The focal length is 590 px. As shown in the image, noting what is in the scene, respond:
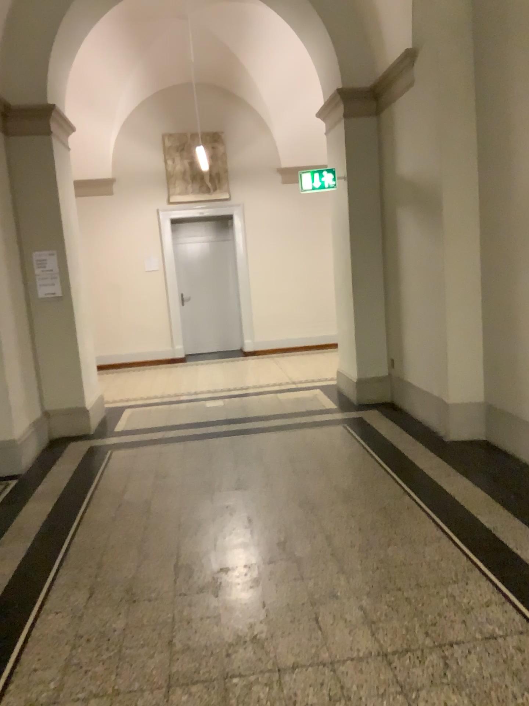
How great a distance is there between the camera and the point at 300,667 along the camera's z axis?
216cm

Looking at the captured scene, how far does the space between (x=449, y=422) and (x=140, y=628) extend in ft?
9.87

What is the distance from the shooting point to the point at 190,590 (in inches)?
107

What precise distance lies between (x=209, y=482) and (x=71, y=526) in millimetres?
945

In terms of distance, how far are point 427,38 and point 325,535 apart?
3.64 meters

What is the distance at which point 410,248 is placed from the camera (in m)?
4.91

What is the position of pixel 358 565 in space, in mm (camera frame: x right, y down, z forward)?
(454, 1052, 2826)

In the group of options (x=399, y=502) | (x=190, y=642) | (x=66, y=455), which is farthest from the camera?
(x=66, y=455)

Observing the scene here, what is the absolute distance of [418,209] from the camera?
473 centimetres

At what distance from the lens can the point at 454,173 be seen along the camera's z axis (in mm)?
4316

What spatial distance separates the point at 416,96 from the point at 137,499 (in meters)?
3.66

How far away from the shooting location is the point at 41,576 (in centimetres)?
296

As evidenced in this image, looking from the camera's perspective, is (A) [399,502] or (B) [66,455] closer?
(A) [399,502]

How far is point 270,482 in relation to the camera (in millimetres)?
3963

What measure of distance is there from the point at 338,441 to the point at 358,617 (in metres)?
2.32

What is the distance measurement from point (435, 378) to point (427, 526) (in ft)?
5.92

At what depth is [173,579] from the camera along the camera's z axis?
2.83 meters

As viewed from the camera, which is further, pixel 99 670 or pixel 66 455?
pixel 66 455

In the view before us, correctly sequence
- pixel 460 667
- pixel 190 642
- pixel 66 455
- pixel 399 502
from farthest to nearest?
pixel 66 455 > pixel 399 502 > pixel 190 642 > pixel 460 667

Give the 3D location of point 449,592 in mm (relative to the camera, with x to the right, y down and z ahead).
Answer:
(800, 1066, 2545)

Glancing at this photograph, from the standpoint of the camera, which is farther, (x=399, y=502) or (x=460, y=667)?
(x=399, y=502)

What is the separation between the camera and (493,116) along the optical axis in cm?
396

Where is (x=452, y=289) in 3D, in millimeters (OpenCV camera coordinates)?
(1424, -420, 4461)
